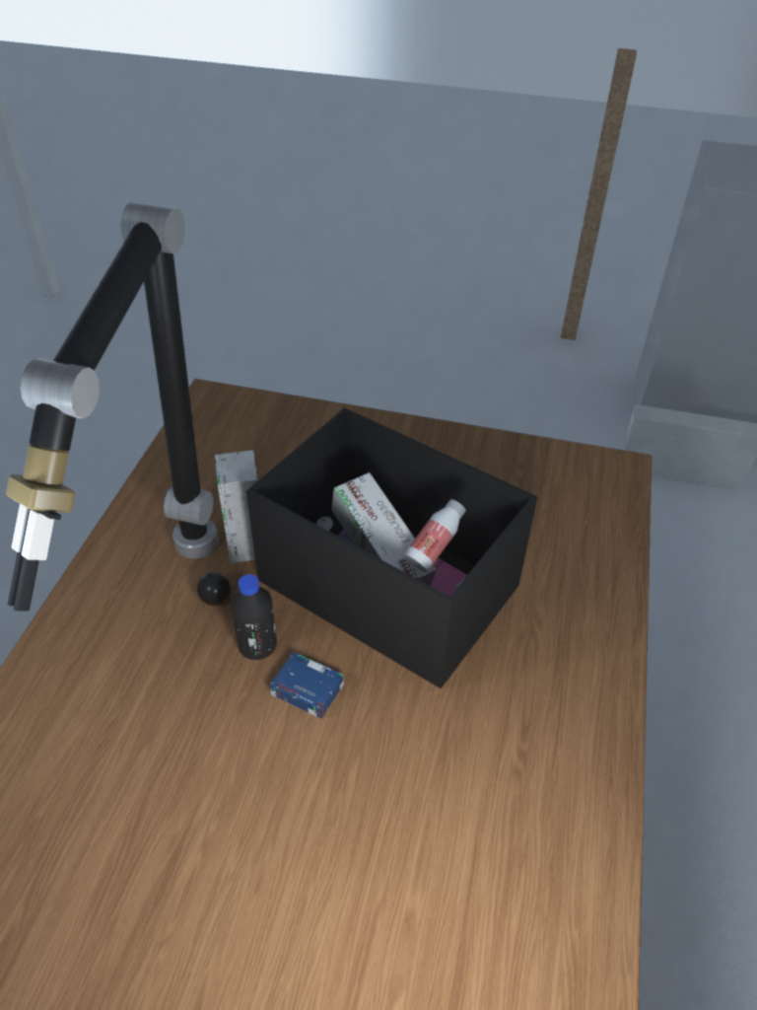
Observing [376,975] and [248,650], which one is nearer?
[376,975]

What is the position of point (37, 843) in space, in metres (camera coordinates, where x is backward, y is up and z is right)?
(-1.140, -0.462, -0.465)

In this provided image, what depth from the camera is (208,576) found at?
1.405m

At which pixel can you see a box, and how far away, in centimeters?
[376,525], 133.2 centimeters

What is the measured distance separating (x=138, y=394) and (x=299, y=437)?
139.2 cm

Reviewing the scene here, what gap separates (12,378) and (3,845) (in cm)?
221.8

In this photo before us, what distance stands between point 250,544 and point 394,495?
273mm

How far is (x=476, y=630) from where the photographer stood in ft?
4.447

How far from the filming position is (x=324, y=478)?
4.935ft

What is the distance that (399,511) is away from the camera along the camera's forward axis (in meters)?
1.539

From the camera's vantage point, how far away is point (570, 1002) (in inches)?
39.91

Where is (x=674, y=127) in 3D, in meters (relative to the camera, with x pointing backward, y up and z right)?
(-4.732, 2.135, 1.677)

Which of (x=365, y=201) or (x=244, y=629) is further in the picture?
(x=365, y=201)

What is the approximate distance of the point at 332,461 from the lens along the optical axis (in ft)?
4.923

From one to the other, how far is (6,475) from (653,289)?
8.542 feet

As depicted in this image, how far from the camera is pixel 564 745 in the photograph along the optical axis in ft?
4.122

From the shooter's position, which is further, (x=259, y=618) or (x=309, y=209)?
(x=309, y=209)

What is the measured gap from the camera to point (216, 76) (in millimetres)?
5206
